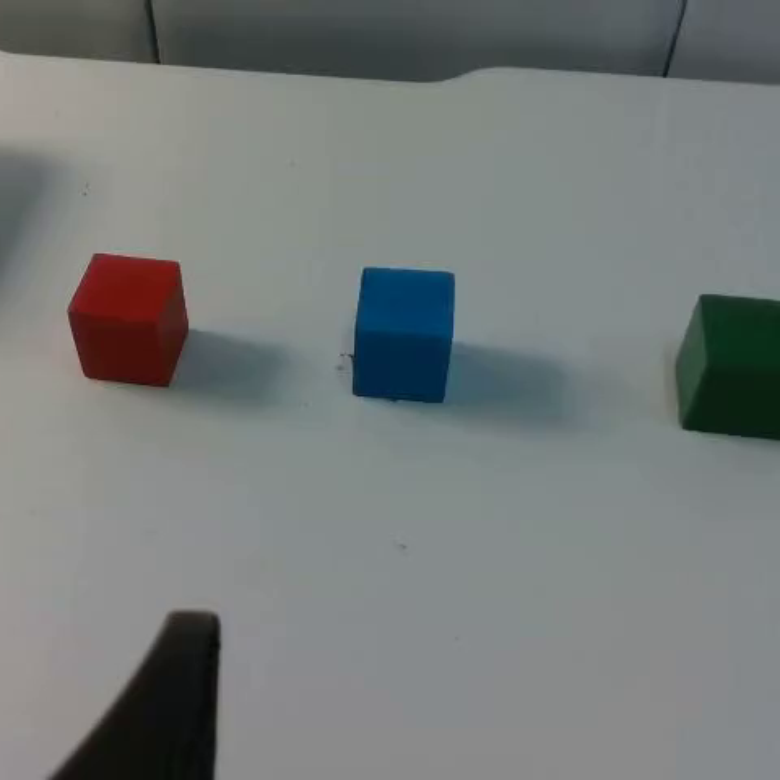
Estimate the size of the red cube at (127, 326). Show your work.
True size ≈ 6.9 cm
Edges: (121, 383), (135, 257)
Size in the image = √((135 - 121)² + (383 - 257)²) = 127 px
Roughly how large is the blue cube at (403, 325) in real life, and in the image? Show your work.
True size ≈ 6.9 cm
Edges: (399, 398), (407, 269)
Size in the image = √((407 - 399)² + (398 - 269)²) = 129 px
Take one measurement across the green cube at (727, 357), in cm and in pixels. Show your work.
True size ≈ 6.9 cm
Edges: (727, 296), (727, 434)
Size in the image = 434 - 296 = 138 px
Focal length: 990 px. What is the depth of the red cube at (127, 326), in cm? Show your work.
Depth = focal length · true size / size in the image = 990 · 6.9 / 127 = 53.8 cm
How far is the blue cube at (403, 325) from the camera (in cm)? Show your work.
Depth = focal length · true size / size in the image = 990 · 6.9 / 129 = 53.0 cm
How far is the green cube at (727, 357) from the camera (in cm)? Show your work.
Depth = focal length · true size / size in the image = 990 · 6.9 / 138 = 49.5 cm
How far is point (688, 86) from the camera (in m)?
0.719
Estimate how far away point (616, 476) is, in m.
0.490
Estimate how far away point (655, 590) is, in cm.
44.6
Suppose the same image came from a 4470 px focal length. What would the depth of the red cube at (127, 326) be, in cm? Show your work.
Depth = focal length · true size / size in the image = 4470 · 6.9 / 127 = 242.9 cm
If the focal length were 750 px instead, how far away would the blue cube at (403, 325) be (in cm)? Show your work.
Depth = focal length · true size / size in the image = 750 · 6.9 / 129 = 40.1 cm
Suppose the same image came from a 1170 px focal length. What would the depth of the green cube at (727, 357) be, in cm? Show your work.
Depth = focal length · true size / size in the image = 1170 · 6.9 / 138 = 58.5 cm
